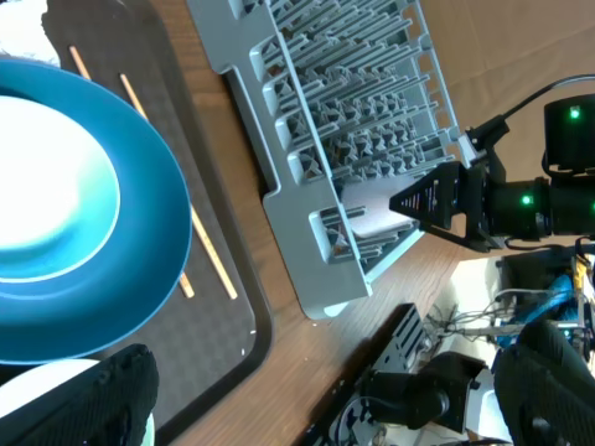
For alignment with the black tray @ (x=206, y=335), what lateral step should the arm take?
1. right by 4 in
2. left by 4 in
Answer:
2
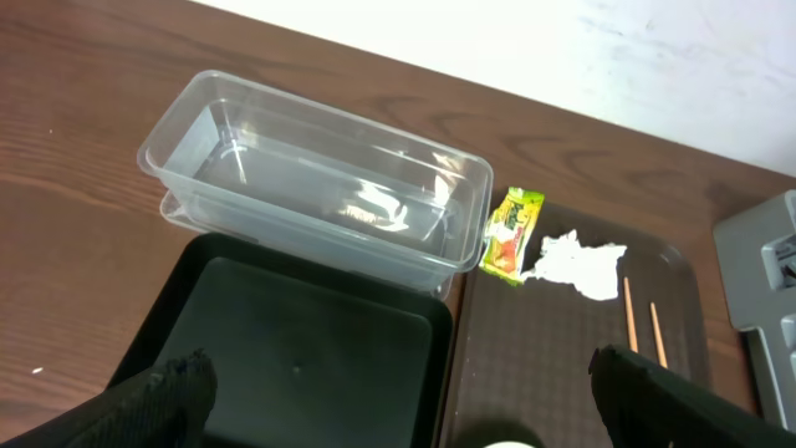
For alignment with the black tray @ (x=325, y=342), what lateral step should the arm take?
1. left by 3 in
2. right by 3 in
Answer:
1
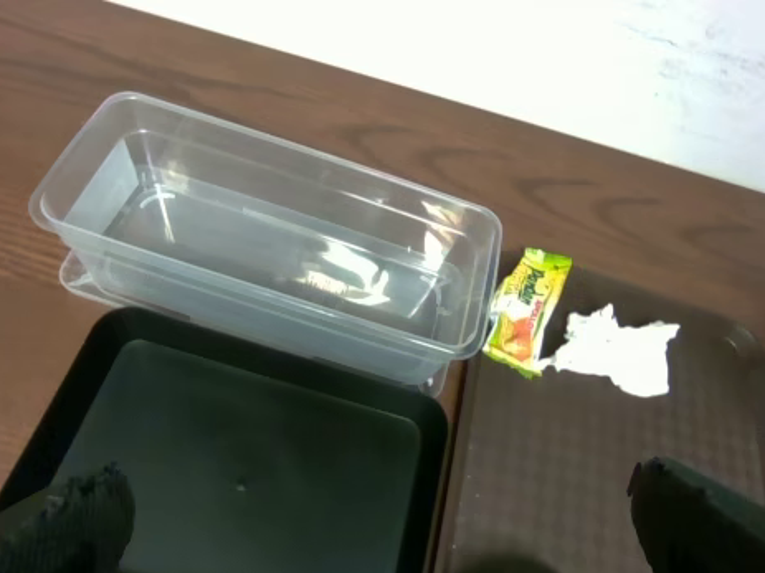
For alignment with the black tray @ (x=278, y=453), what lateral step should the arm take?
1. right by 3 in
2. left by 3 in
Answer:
2
